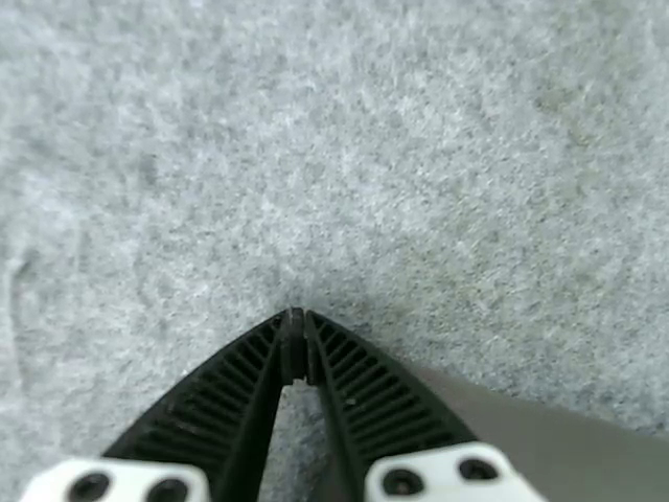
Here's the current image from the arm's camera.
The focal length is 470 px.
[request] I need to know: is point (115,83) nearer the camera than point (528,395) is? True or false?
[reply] True
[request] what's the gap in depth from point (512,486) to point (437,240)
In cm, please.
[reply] About 4.9 cm
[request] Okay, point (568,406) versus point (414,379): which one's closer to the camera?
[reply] Point (414,379)
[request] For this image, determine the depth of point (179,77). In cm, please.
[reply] About 10.0 cm
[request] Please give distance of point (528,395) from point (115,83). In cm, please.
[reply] About 13.4 cm
